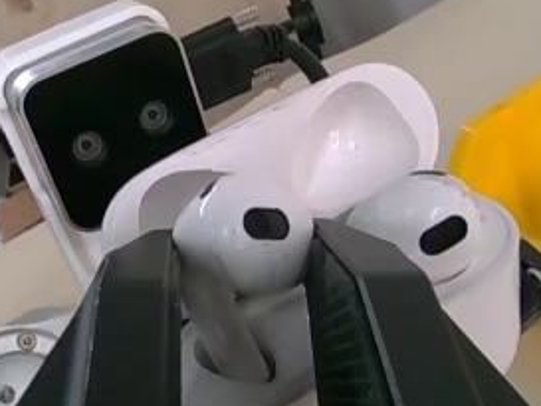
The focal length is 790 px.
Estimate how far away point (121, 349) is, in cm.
7.0
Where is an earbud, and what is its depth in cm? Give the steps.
Pixel: (244, 232)
Opposite edges: (221, 277), (278, 187)
Size in the image = √((278 - 221)² + (277 - 187)²) = 107 px
Real size ≈ 1.3 cm
Depth = focal length · real size / size in the image = 790 · 1.3 / 107 = 9.6 cm
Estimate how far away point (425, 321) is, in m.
0.072
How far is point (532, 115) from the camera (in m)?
0.358
